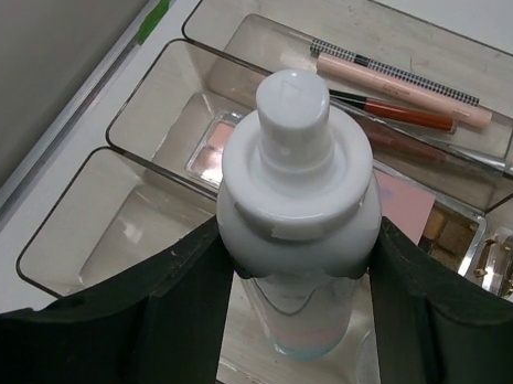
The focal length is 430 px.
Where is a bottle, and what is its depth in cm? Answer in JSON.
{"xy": [297, 212], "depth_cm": 8.5}
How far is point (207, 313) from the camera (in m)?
0.11
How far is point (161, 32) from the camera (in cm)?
33.5
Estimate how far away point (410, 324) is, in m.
0.07
